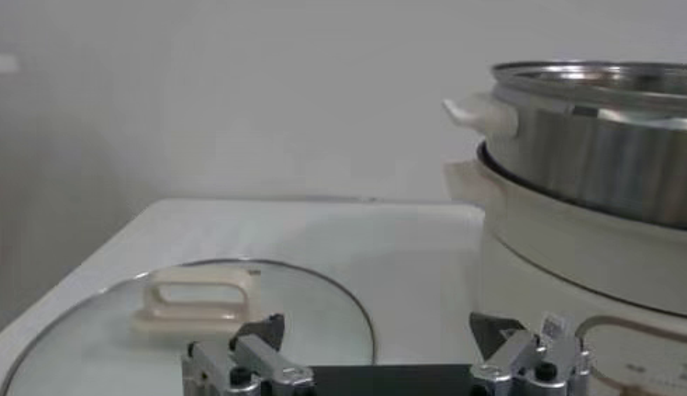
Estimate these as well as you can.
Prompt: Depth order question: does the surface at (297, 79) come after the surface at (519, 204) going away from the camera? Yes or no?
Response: yes

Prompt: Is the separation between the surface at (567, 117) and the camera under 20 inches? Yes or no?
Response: yes

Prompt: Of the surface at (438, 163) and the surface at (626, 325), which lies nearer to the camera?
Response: the surface at (626, 325)

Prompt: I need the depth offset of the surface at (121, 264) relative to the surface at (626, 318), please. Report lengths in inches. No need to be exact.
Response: 9 inches

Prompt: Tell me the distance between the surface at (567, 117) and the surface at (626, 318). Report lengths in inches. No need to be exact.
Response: 5 inches

